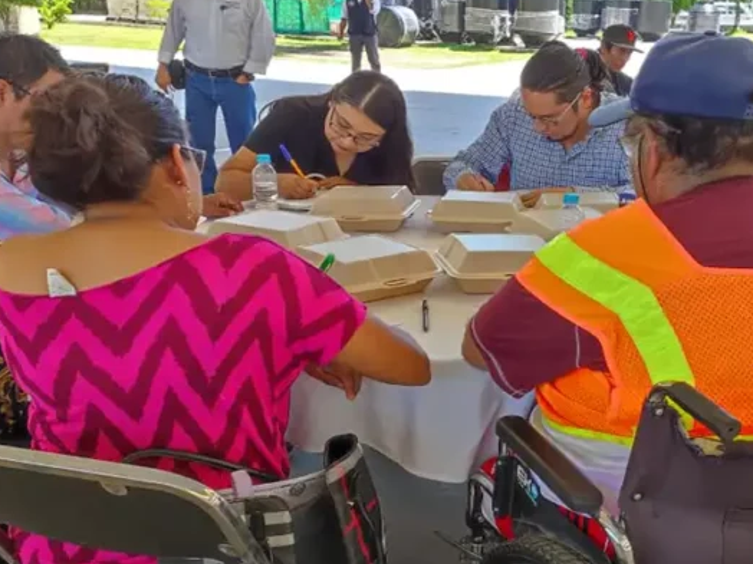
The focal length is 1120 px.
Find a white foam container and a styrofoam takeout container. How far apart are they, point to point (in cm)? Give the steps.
White foam container: pixel (375, 267), depth ≈ 192.0 cm
Styrofoam takeout container: pixel (279, 227), depth ≈ 203.5 cm
Difference in the image plane ≈ 20.3 cm
Depth difference = 203.5 - 192.0 = 11.5 cm
Distance = sqrt(difference in the image plane^2 + depth difference^2) = sqrt(20.3^2 + 11.5^2) = 23.3 cm
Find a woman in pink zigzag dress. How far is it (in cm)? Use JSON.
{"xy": [158, 332], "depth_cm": 136.1}
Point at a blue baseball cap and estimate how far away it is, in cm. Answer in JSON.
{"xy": [696, 82], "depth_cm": 140.9}
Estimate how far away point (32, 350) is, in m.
1.381
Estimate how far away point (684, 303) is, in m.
1.323
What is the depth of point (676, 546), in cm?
137.0
